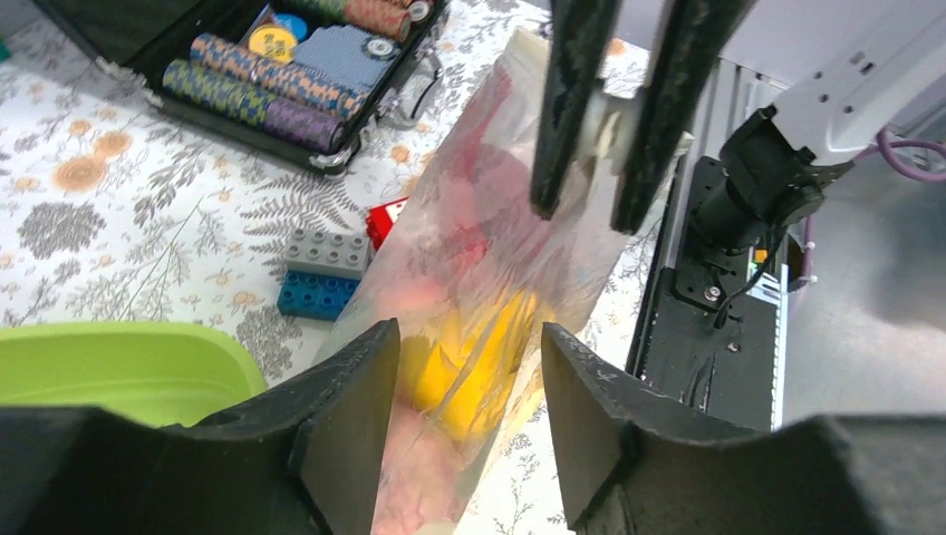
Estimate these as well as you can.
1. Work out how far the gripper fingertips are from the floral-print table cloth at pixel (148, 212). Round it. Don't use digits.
Forty centimetres.
